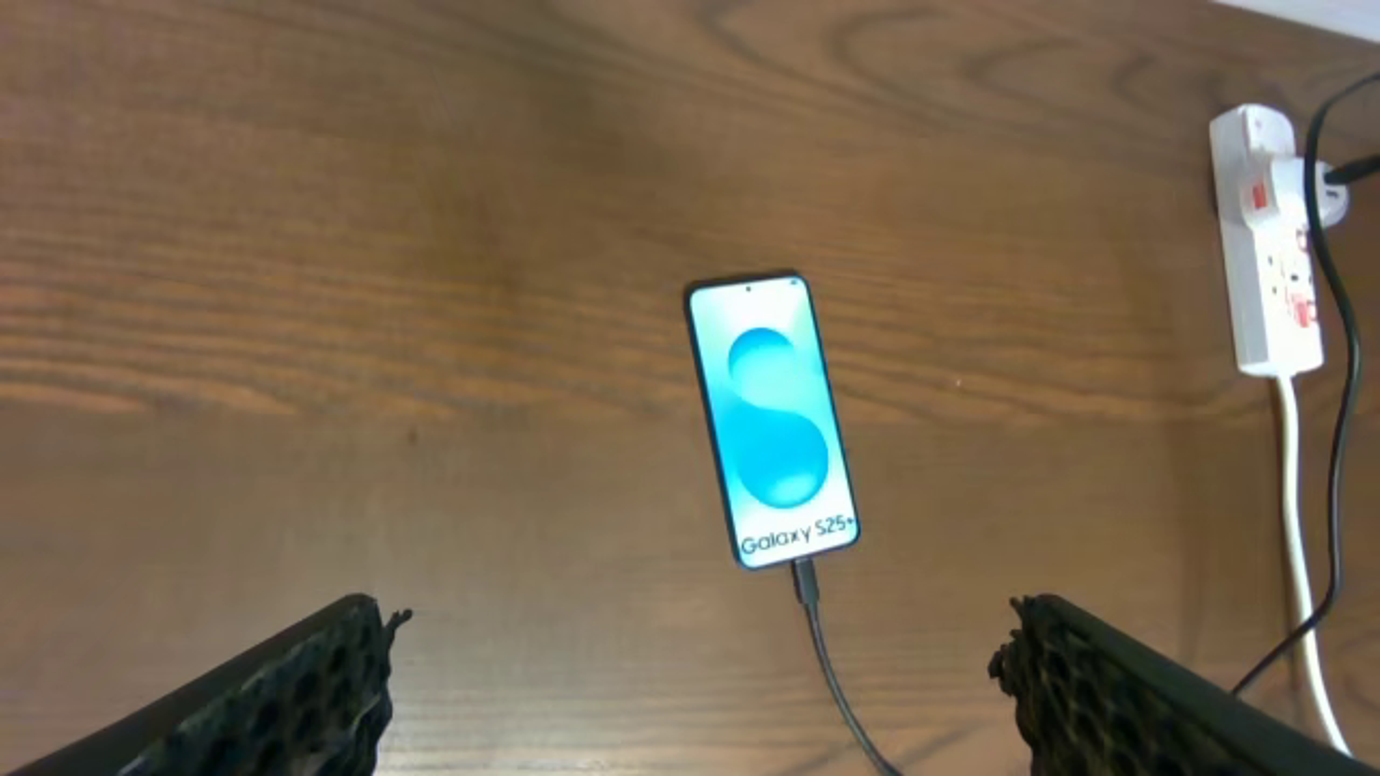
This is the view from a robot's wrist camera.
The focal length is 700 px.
Question: The white adapter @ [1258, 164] would vanish from the frame earliest under a pan in which direction, left or right?
Answer: Left.

Question: After rotating the image 360 degrees, does the white adapter appear to the left of the phone?
Answer: No.

Question: Sweeping upward from the bottom border of the picture, would the phone be reached before the white adapter?
Answer: Yes.

